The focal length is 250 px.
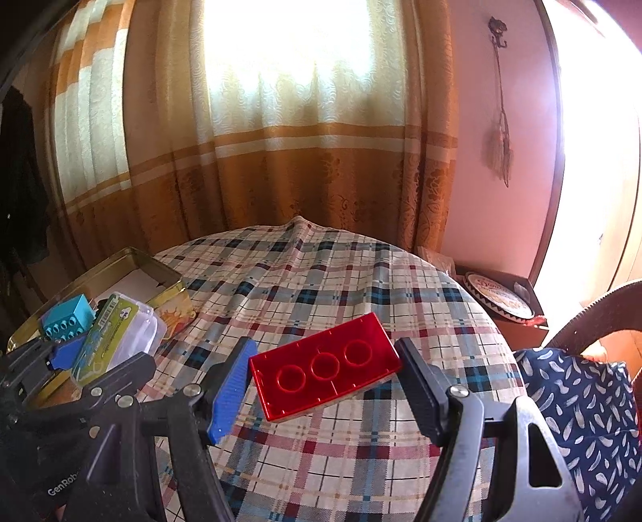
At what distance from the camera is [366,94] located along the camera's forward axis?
51.7 cm

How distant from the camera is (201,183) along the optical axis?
0.66m

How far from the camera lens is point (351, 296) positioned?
268 millimetres

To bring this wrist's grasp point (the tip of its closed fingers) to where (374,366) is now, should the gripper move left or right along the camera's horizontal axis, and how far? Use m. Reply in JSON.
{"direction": "right", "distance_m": 0.021}

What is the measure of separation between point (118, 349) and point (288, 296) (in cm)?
19.4

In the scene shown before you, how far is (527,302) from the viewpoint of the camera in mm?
581

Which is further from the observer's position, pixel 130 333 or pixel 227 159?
pixel 227 159

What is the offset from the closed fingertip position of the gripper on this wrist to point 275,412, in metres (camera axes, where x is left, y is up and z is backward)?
(0.022, -0.023, 0.034)

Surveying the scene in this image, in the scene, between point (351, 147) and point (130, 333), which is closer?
point (130, 333)

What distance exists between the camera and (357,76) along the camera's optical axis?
487mm

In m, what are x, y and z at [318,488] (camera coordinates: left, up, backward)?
(0.003, -0.127, -0.108)

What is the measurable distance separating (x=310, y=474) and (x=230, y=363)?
9.6 centimetres

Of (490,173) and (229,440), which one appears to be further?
(490,173)

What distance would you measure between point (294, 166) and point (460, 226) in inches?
21.10

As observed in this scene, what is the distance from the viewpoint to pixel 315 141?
559mm

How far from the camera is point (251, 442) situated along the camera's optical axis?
0.14 metres

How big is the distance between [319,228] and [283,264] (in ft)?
0.39

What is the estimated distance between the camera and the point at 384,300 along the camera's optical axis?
0.25 metres

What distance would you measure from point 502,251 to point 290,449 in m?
0.89

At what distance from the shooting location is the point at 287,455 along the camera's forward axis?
12.9 cm

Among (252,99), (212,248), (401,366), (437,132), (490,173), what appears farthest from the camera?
(490,173)

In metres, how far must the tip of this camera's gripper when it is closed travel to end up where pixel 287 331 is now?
0.11

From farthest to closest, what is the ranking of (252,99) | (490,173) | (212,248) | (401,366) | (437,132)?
(490,173), (252,99), (437,132), (212,248), (401,366)

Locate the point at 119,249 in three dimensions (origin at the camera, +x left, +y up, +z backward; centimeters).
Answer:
(93.3, 12.2, -83.3)

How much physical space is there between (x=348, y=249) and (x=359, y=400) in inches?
8.74

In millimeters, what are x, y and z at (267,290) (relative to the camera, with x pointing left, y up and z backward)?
(66, -17, -283)

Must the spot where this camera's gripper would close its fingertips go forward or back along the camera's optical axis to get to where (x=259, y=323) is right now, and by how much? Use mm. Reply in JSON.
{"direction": "forward", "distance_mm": 112}
